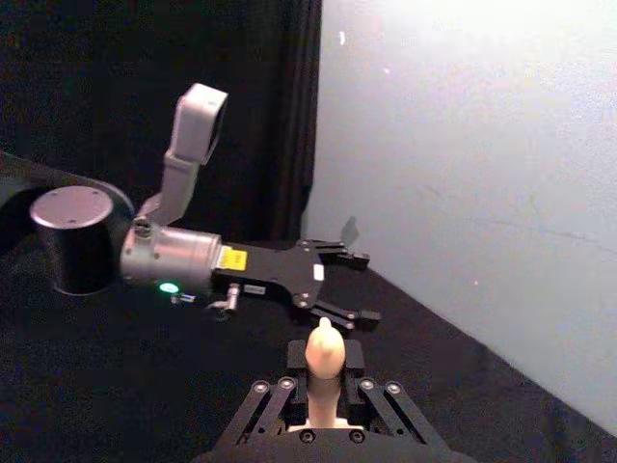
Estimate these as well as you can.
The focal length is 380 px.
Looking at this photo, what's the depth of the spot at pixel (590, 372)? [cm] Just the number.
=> 40.0
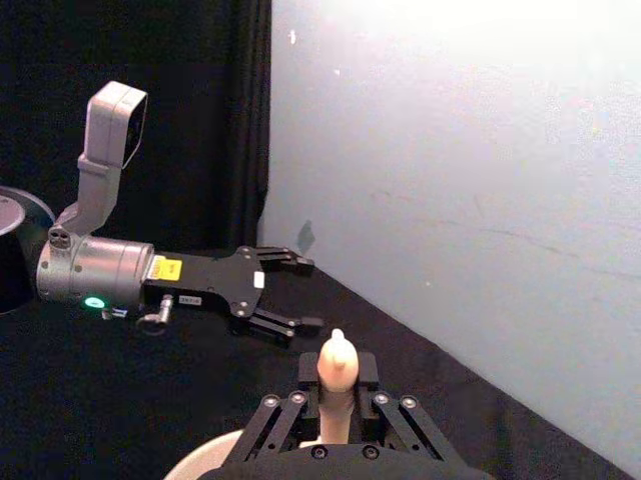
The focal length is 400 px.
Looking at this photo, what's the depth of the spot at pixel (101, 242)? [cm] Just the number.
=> 31.6
